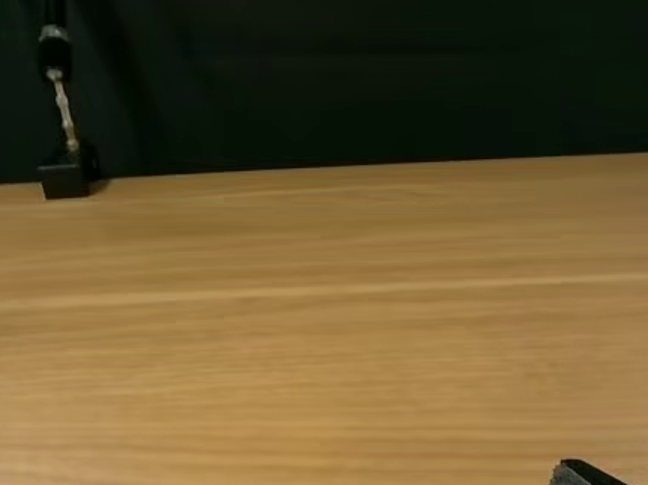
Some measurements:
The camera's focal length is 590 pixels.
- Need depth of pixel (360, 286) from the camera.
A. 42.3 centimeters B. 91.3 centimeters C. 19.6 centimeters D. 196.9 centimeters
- A
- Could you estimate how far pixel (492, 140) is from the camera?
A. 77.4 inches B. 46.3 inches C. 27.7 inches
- C
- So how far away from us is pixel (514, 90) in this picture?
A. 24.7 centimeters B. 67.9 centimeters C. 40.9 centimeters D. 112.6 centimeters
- B
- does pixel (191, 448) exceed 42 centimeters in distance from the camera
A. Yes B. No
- B
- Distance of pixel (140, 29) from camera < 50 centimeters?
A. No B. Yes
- A
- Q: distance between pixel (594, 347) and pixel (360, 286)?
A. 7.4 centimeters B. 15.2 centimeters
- B
